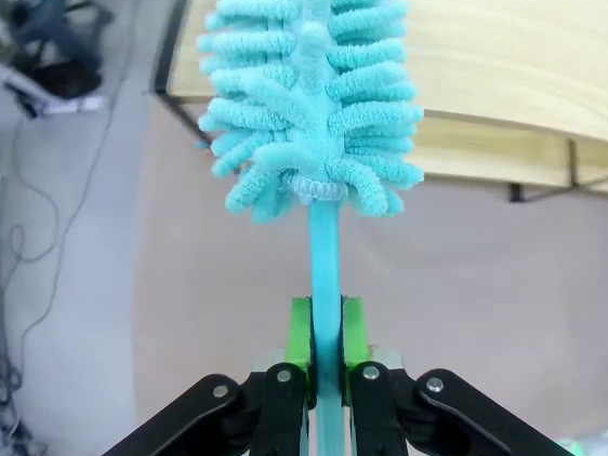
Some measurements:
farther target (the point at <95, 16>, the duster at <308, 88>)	The point at <95, 16>.
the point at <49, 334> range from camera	145 cm.
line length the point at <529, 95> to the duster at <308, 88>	19 cm.
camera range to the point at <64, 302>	145 cm.
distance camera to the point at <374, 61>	11 cm.
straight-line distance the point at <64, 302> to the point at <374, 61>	174 cm.
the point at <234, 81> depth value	11 cm.
